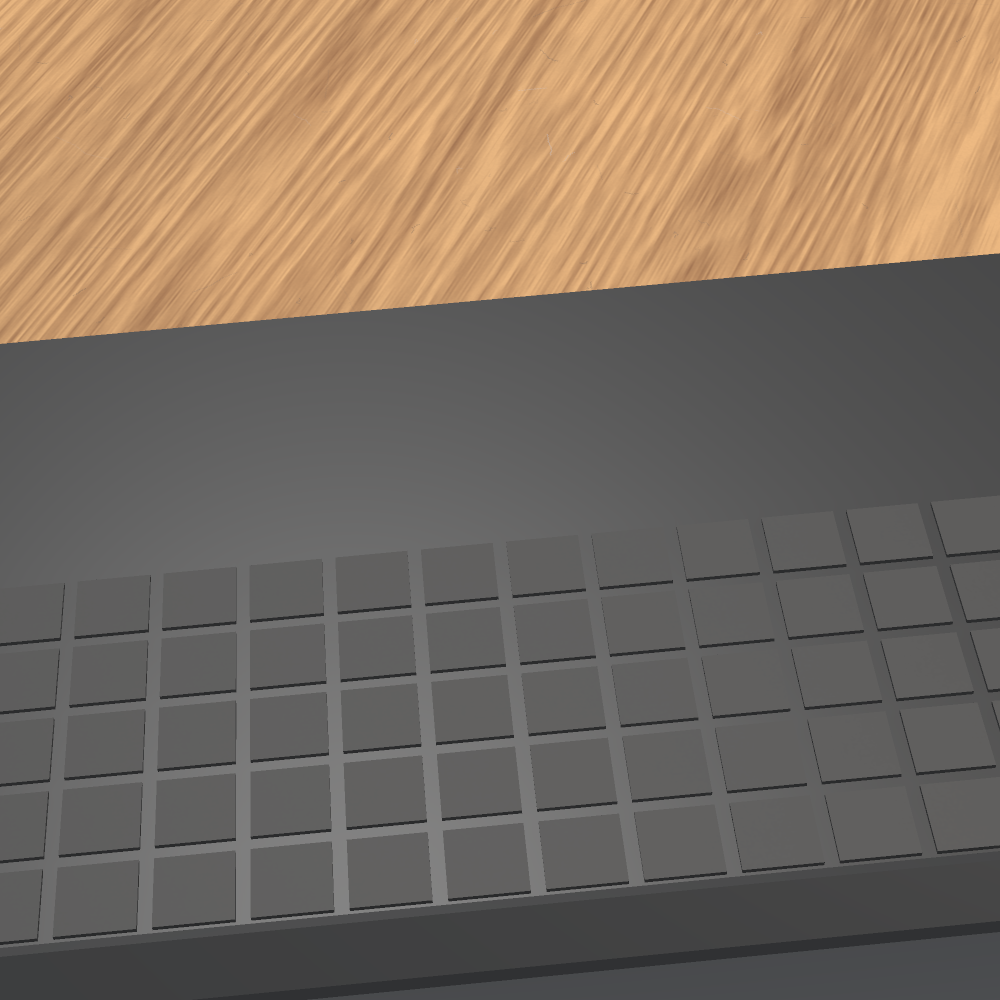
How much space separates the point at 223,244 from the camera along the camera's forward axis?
0.582 m

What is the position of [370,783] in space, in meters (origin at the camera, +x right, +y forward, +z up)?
(-0.026, 0.440, -0.057)

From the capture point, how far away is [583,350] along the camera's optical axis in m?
0.528

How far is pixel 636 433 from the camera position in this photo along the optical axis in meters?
0.508

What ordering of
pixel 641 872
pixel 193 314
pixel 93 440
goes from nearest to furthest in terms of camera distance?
1. pixel 641 872
2. pixel 93 440
3. pixel 193 314

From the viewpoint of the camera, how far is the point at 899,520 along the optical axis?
483 mm

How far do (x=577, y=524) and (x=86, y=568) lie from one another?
0.360 feet

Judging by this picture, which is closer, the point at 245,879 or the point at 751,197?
the point at 245,879

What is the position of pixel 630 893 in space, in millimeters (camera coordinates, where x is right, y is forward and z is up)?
(13, 219, -40)

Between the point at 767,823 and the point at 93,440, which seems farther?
the point at 93,440

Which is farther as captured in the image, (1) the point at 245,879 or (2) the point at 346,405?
(2) the point at 346,405

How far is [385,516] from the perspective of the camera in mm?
493

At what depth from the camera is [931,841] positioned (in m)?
0.425

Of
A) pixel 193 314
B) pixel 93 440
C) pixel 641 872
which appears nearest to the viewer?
pixel 641 872

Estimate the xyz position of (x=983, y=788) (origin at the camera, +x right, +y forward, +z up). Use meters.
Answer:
(0.096, 0.432, -0.057)

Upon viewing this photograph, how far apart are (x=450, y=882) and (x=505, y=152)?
0.249 meters

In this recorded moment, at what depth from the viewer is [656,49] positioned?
63.5cm

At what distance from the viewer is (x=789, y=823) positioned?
42.8 cm

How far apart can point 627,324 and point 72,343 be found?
5.39 inches

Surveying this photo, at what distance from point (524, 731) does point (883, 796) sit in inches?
2.90

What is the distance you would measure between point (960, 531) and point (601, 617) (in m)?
0.082

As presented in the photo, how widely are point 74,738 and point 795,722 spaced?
14.8cm

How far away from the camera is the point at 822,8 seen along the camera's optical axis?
645mm
